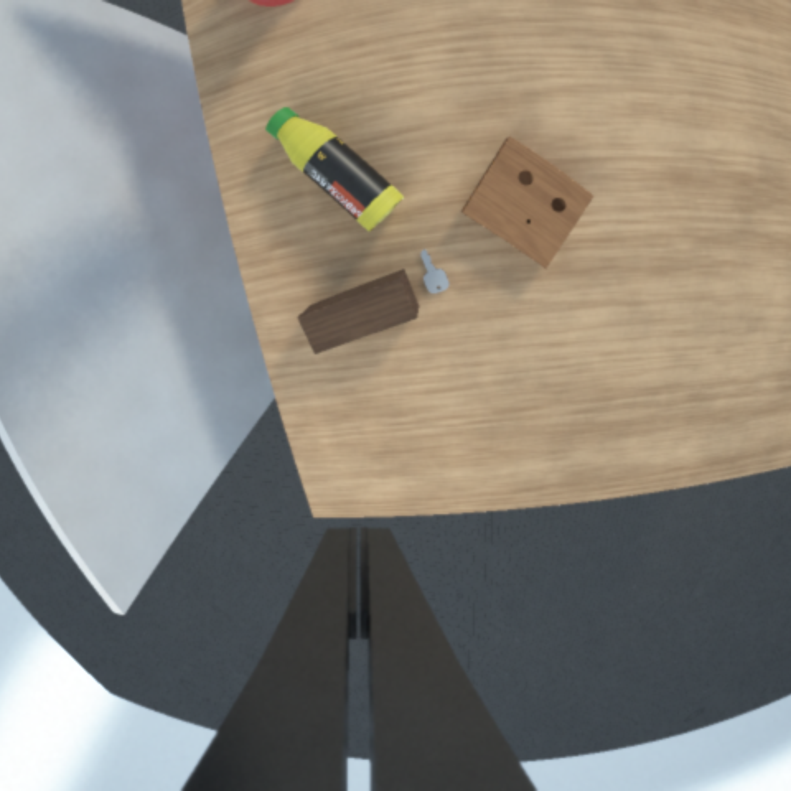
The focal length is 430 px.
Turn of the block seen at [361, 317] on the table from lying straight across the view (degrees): 21
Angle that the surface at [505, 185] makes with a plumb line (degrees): 90
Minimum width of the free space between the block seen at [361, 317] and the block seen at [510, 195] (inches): 3.0
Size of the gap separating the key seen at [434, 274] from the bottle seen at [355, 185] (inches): 1.8
